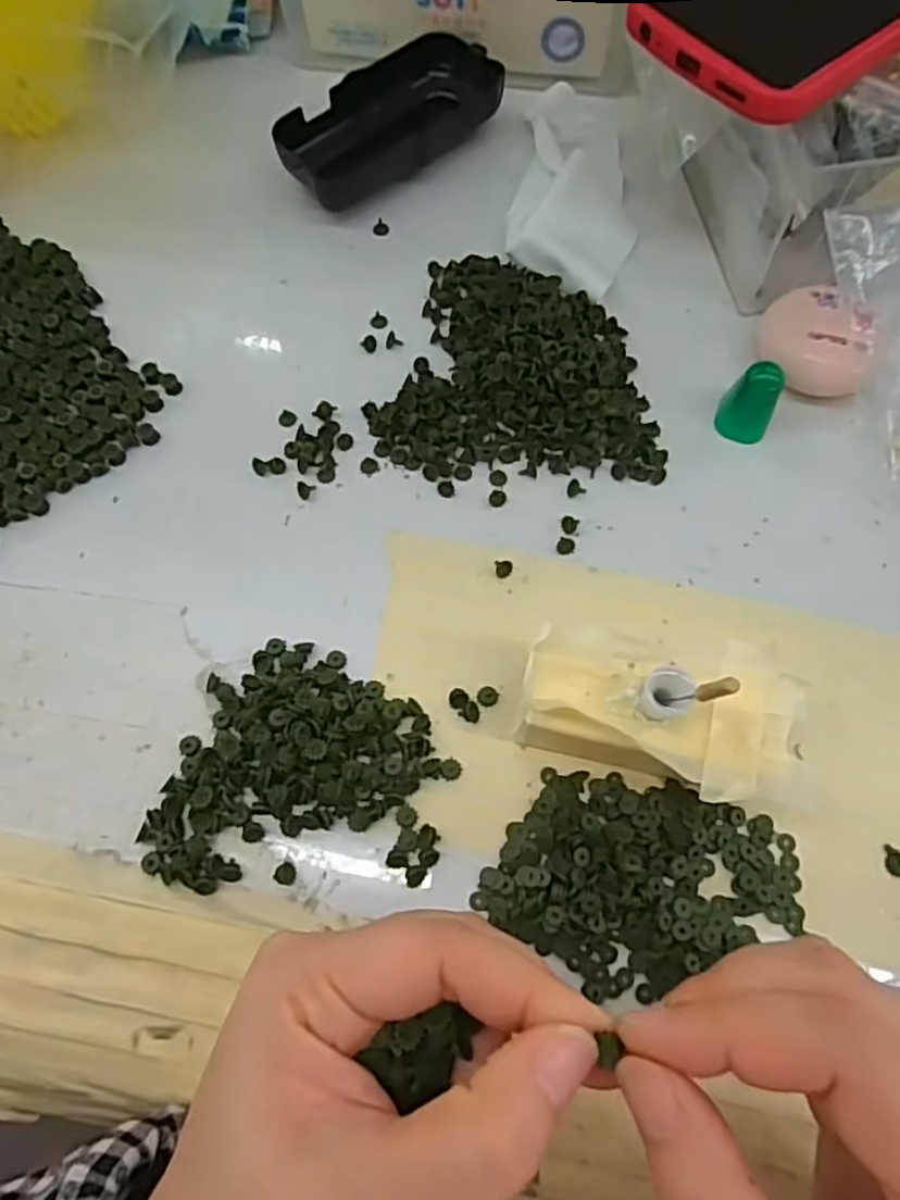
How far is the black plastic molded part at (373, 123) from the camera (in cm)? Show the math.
Endpoints: (295, 180), (488, 55)
Actual size: about 10.9 cm
Size in the image = sqrt((488 - 295)^2 + (180 - 55)^2) = 230 px
Focal length: about 740 px
Distance = focal length * actual size / size in the image = 740 * 10.9 / 230 = 35.1 cm
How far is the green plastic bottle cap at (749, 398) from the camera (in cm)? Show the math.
Endpoints: (768, 361), (733, 442)
Actual size: about 3.4 cm
Size in the image = sqrt((768 - 733)^2 + (442 - 361)^2) = 88 px
Distance = focal length * actual size / size in the image = 740 * 3.4 / 88 = 28.6 cm
